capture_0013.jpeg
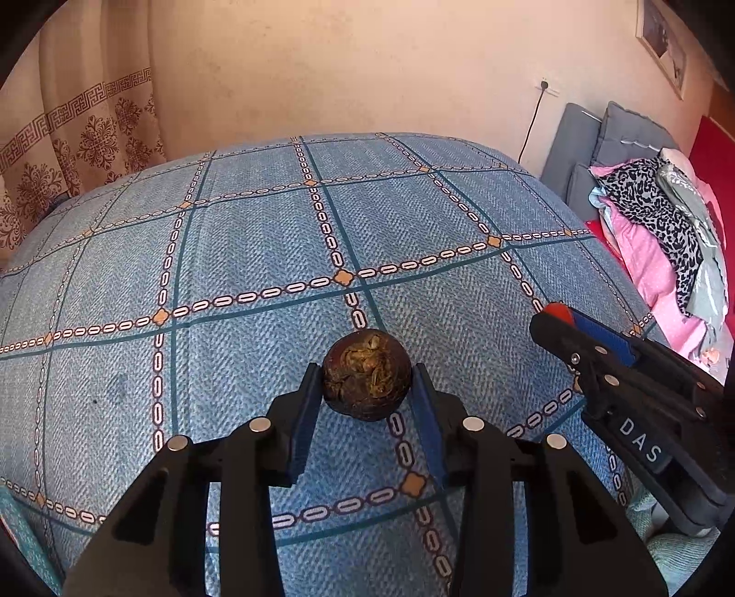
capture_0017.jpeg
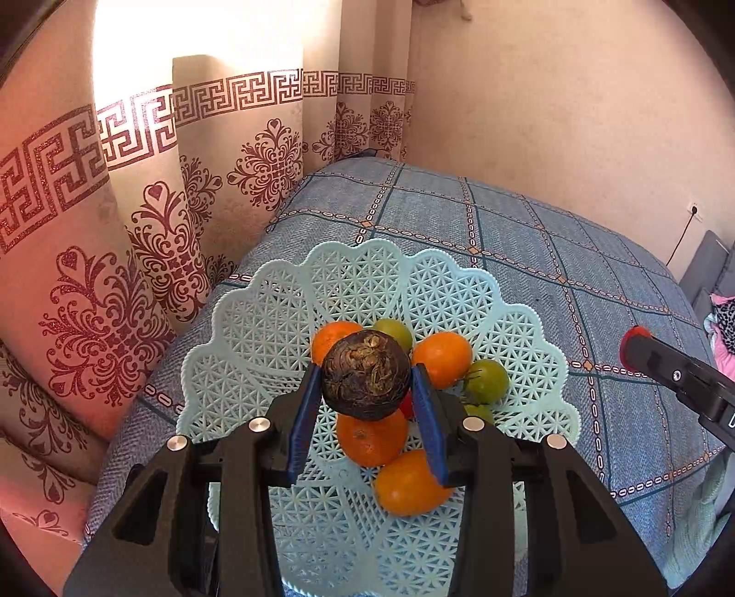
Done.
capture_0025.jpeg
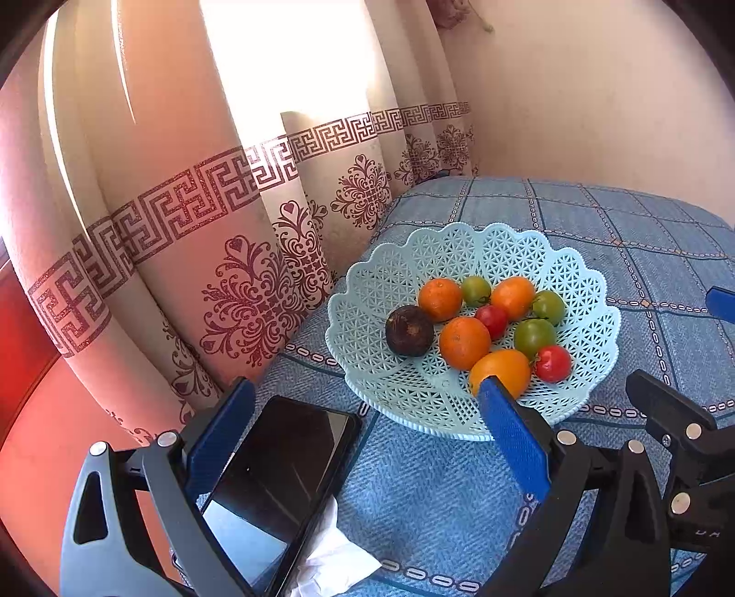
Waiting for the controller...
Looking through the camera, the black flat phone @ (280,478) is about 6.1 inches away.
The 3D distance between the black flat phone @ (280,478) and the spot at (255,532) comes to 1.8 inches.
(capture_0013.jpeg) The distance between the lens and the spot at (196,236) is 7.7 inches.
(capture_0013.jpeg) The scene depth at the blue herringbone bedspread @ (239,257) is 7.3 inches.
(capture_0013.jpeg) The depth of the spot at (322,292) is 6.9 inches.
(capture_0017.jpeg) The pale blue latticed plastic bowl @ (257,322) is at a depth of 6.7 inches.
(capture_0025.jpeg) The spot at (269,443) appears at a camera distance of 7.0 inches.
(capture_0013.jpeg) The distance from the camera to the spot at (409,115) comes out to 34.5 inches.
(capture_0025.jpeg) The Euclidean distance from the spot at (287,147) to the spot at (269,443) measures 10.7 inches.
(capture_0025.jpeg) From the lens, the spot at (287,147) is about 9.9 inches away.
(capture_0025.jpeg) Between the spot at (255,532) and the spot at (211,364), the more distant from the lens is the spot at (211,364).
